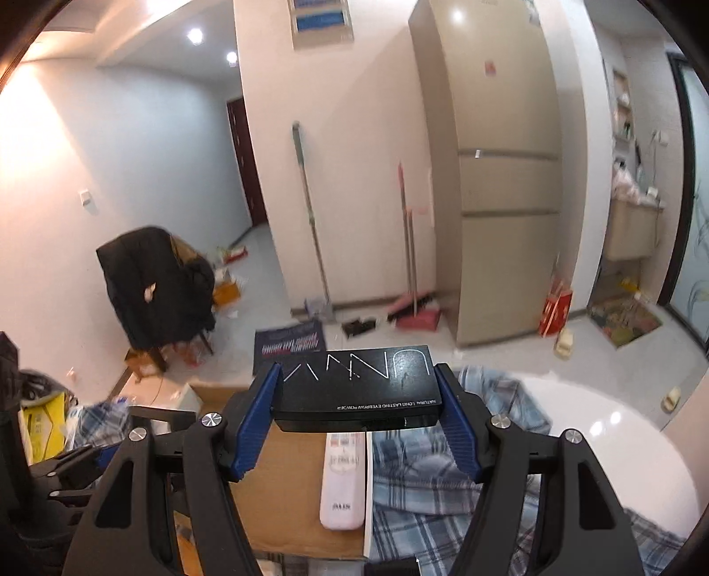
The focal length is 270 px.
Let me know whether pixel (374, 170) is farther from the camera than 3 m.
no
How far is pixel (374, 170) away from pixel (329, 74) in meters?
0.600
Please report how much more distance separates the camera from pixel (564, 281) than from pixel (329, 74). Use meters.
0.161
Depth ordering question: pixel (310, 133) in front of pixel (226, 417) relative to the camera?
no
Does the gap between the lens and pixel (255, 116) exceed 3 m?
no
Estimate how far from the lens pixel (184, 306) is. Use meters.
1.196
